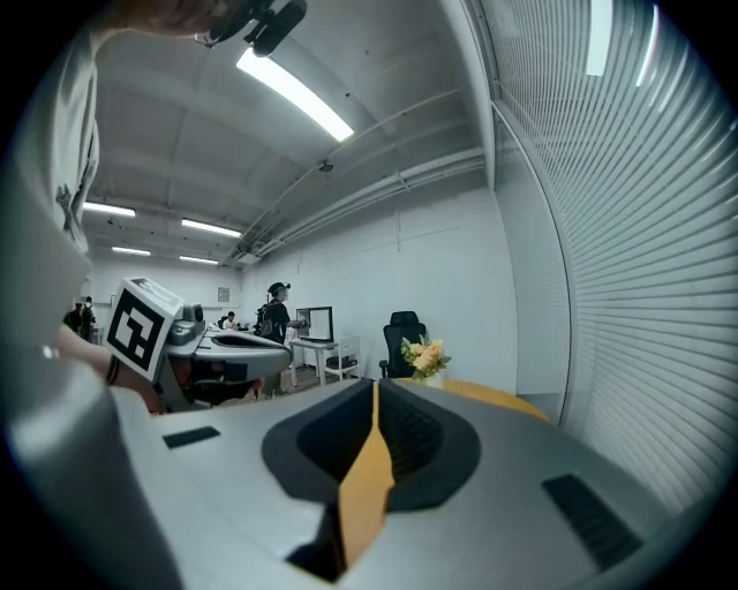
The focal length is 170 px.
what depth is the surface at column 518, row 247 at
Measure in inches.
46.2 in

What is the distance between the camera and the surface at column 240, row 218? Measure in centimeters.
350.9 cm

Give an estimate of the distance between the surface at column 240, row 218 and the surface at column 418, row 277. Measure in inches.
175.8 in

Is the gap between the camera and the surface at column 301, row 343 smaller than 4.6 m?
Yes

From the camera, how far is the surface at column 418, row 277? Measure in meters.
2.261 m

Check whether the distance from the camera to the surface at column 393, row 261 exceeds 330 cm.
No

